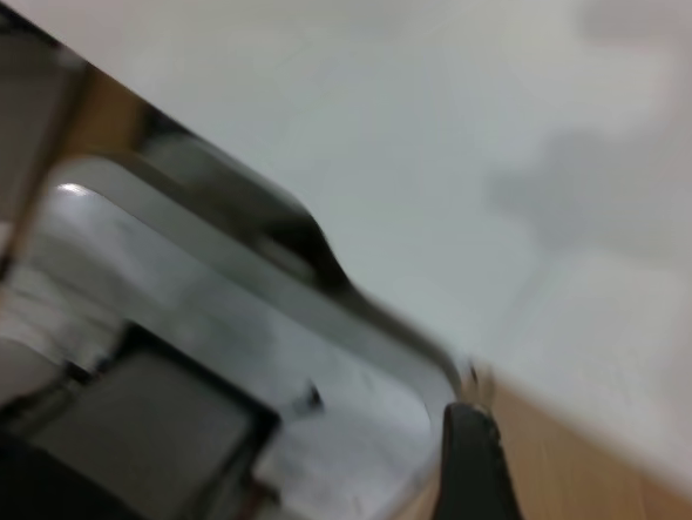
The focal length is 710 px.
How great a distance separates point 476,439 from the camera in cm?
10.9

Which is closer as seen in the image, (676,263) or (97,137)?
(676,263)

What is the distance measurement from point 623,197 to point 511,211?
0.162 ft

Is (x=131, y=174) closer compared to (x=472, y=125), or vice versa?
(x=472, y=125)

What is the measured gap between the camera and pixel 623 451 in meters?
0.36

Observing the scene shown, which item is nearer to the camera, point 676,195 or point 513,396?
point 676,195

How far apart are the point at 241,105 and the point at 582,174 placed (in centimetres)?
17.0

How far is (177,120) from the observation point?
0.38 m

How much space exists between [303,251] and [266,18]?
119 millimetres

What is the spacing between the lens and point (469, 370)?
374 mm

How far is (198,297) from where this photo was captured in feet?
1.25

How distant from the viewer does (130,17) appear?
365mm

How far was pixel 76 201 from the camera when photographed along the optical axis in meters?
0.38

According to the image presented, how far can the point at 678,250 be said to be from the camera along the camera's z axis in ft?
1.08

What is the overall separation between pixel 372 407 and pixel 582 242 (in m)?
0.13

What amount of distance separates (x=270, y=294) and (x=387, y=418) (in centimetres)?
8.8

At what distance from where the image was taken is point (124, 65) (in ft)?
1.23

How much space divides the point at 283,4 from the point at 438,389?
203 mm

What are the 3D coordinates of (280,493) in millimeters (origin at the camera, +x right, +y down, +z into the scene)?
(-38, 136, 418)

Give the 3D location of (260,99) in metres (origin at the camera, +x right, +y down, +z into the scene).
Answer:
(-0.043, -0.081, 0.360)

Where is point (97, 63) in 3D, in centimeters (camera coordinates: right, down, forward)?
(-13.0, -10.3, 37.6)
